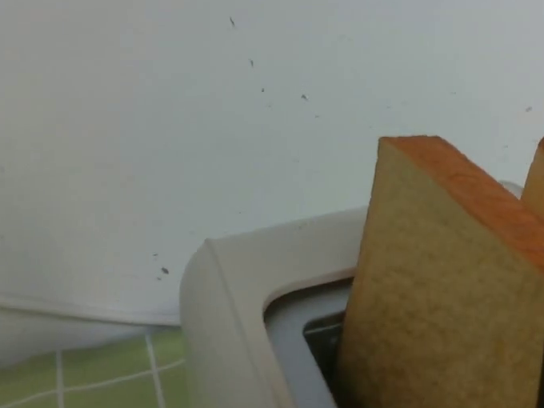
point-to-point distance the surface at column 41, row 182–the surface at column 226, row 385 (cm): 23.7
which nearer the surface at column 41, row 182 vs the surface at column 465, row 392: surface at column 465, row 392
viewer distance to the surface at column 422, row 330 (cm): 16.4
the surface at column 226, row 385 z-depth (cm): 19.4
